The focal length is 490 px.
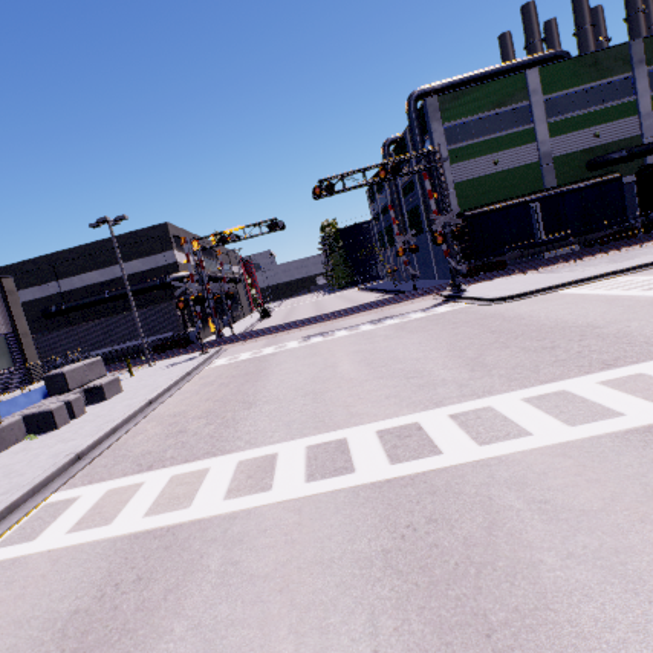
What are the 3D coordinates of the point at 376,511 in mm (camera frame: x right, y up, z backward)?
(642, -2464, -6402)

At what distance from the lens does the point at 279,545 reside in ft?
19.7

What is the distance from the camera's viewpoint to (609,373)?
1011 centimetres

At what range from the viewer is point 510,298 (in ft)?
79.3

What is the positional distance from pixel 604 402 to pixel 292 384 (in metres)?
9.49

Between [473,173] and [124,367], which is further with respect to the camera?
[473,173]

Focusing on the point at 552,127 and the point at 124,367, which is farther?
the point at 552,127

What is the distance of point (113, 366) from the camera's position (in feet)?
125

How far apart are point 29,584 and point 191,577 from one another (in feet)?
8.57

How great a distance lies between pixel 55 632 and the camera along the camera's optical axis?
5.03 m

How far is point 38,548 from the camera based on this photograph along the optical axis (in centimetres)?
735

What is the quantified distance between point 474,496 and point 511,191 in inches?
1626

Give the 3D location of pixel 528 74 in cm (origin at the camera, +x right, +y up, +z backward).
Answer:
(1572, 1982, -4227)

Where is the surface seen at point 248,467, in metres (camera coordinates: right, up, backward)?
(-1.52, -2.72, -9.11)

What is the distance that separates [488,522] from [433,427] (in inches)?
139

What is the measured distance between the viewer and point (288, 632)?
4.40 metres

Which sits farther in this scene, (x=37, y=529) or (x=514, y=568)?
(x=37, y=529)

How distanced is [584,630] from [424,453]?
4.19 m

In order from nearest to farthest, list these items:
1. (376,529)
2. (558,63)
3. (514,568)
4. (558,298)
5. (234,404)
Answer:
1. (514,568)
2. (376,529)
3. (234,404)
4. (558,298)
5. (558,63)

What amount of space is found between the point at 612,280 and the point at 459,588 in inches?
866

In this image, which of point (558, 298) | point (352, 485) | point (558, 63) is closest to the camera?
point (352, 485)

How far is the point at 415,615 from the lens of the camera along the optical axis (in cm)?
435

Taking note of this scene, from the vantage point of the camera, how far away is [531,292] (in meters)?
24.1
